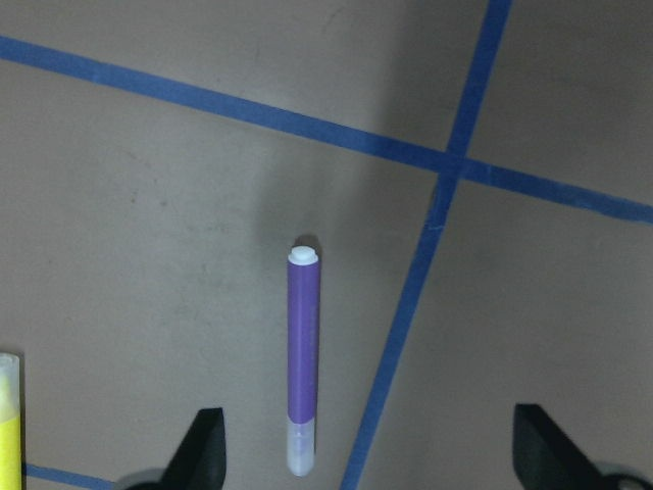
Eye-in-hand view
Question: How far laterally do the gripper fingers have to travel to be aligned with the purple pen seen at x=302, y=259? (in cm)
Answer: left 2.6cm

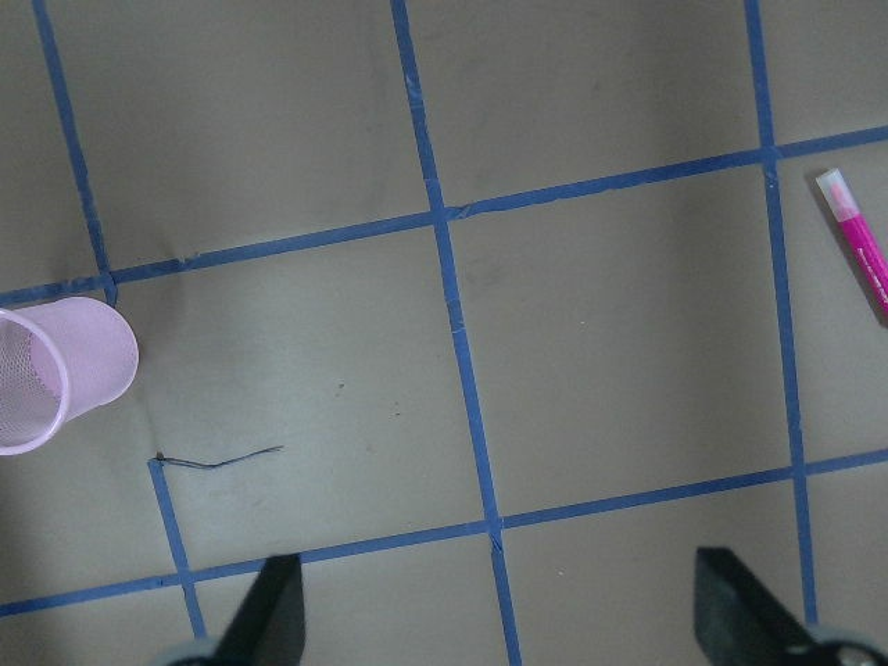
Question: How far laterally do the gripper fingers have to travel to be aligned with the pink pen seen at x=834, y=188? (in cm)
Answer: right 26.0cm

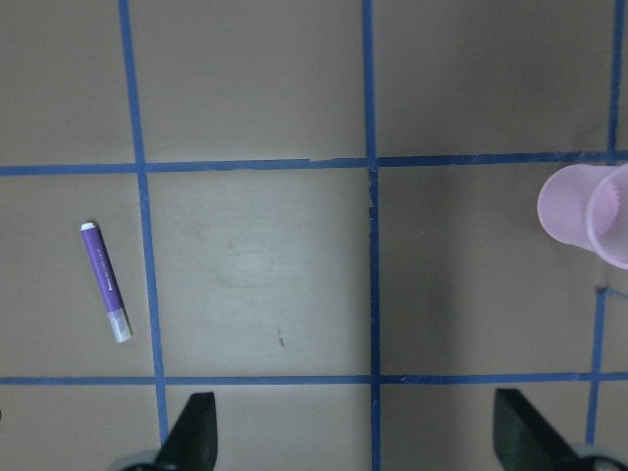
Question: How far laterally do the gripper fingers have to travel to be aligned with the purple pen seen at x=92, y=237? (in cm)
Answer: left 25.2cm

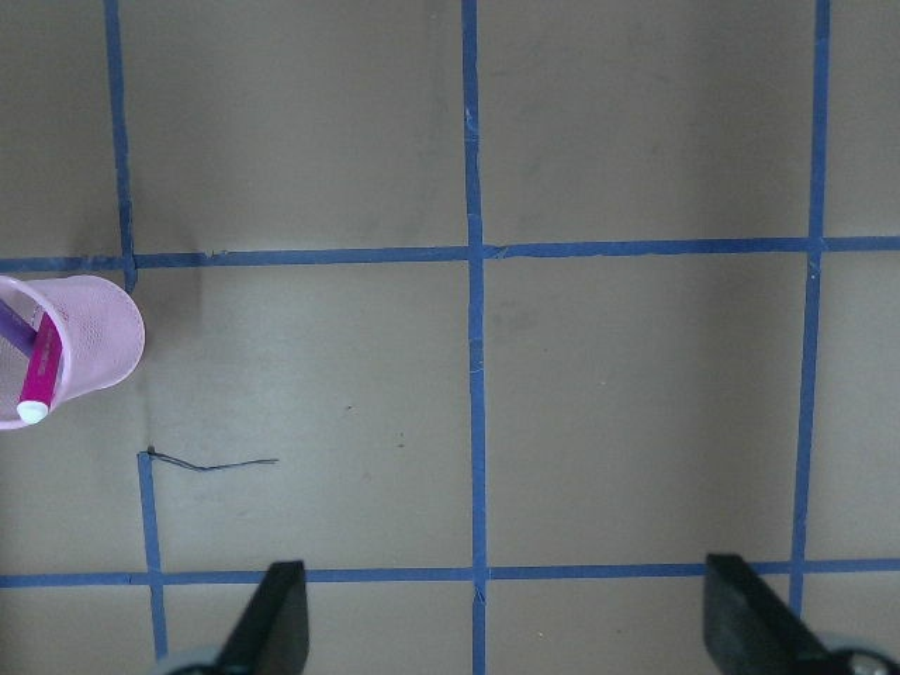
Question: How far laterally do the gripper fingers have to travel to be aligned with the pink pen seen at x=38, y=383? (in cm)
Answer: left 25.1cm

